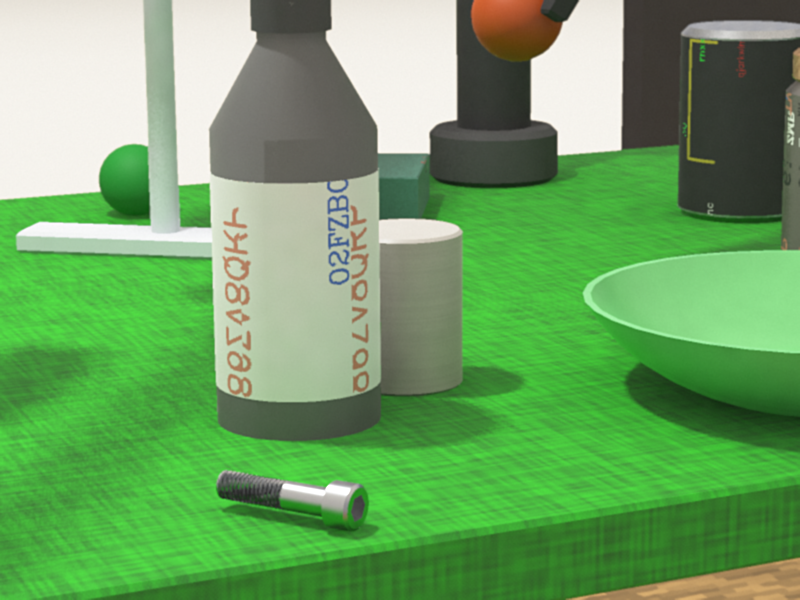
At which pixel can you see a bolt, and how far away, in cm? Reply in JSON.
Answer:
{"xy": [299, 498], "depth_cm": 65.4}

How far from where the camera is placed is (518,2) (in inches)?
36.22

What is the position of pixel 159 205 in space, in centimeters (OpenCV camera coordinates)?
(-12.8, -5.0, 108.0)

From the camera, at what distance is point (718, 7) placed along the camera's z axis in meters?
2.942

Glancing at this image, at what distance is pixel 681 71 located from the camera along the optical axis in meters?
1.174

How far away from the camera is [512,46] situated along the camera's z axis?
3.044ft

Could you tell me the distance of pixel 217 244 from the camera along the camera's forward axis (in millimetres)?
750

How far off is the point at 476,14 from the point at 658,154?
509 mm

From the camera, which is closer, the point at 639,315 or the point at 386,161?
the point at 639,315

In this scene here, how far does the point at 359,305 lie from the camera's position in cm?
74.9

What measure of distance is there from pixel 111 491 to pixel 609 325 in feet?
0.679

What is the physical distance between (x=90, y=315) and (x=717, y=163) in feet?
1.296

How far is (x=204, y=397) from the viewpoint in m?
0.809

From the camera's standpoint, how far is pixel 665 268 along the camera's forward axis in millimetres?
876

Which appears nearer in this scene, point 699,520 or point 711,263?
point 699,520

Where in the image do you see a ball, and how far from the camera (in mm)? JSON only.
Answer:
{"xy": [126, 179], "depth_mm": 1179}

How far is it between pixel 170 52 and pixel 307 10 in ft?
1.135

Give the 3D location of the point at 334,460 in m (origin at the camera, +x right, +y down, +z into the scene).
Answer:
(-0.023, 0.058, 0.725)
